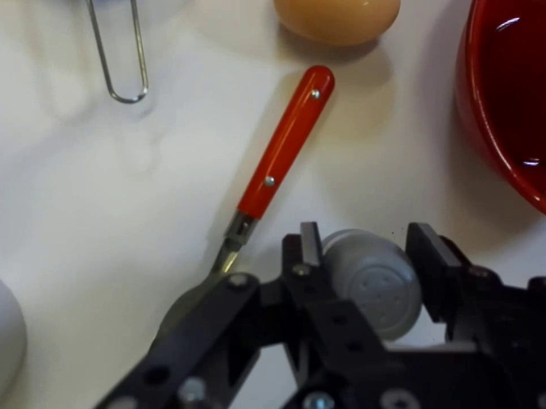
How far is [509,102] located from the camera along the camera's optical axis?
0.202m

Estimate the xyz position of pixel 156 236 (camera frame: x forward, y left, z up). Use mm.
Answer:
(220, 60, -16)

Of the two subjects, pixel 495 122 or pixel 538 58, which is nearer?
pixel 538 58

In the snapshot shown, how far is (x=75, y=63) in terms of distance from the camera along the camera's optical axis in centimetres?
21.4

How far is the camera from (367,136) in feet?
0.775

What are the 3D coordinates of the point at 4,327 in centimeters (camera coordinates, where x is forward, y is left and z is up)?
(19.2, 12.0, -5.5)

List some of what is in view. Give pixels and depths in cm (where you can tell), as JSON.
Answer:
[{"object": "egg", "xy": [339, 16]}, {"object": "red-handled fork", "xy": [286, 142], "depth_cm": 21.9}, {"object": "salt cellar", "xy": [379, 292], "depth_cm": 14.4}]

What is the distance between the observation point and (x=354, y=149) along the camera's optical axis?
0.771 feet

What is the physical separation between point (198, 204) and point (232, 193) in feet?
0.062

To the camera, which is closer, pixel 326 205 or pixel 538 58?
pixel 538 58

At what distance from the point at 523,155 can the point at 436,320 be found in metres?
0.127

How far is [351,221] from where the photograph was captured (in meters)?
0.235

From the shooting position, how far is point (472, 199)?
9.66 inches

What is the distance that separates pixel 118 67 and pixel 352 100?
12.5cm

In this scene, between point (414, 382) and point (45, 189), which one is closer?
point (414, 382)

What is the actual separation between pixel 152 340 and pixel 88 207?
0.251 feet

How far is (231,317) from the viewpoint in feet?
0.342

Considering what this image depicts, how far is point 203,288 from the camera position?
0.218m
